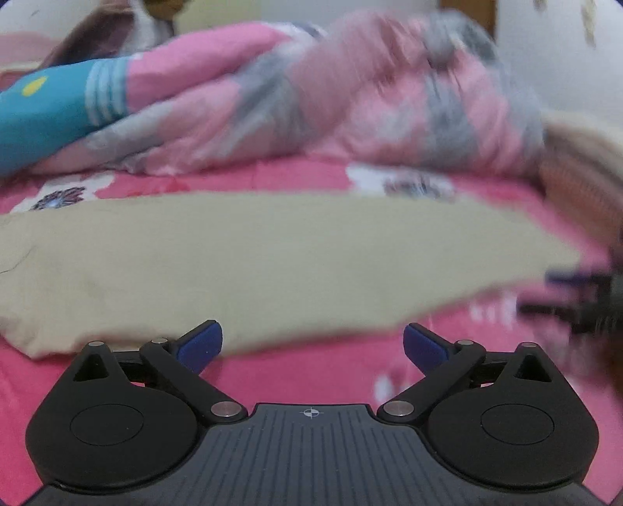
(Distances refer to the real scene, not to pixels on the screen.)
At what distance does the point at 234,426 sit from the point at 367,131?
49.6 centimetres

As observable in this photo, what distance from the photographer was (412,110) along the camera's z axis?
460 mm

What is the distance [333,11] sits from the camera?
1.715 m

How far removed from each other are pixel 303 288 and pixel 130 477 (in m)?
0.183

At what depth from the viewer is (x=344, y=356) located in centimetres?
16.7

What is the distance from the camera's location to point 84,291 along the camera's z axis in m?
0.180

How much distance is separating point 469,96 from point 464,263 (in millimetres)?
420

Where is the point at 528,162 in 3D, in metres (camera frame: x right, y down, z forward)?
(0.489, -0.217, 0.503)

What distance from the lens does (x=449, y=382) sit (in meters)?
0.070

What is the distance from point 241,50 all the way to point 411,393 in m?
0.603

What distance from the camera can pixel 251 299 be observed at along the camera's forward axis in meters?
0.199

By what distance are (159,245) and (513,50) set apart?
7.069 feet

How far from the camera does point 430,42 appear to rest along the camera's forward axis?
50.7 centimetres

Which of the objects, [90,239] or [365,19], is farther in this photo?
[365,19]

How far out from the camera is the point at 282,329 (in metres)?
0.176

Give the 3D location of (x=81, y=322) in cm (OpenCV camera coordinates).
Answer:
(-16.3, 4.5, 15.6)

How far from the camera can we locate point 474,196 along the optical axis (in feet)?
1.461

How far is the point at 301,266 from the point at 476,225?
9.47 inches

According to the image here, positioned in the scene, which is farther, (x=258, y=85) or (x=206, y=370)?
(x=258, y=85)

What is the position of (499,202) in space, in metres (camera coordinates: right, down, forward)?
(0.338, -0.101, 0.444)

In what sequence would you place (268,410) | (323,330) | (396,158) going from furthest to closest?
(396,158) → (323,330) → (268,410)

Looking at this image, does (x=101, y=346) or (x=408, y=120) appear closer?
(x=101, y=346)

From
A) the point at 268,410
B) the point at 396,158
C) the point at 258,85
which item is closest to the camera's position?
the point at 268,410
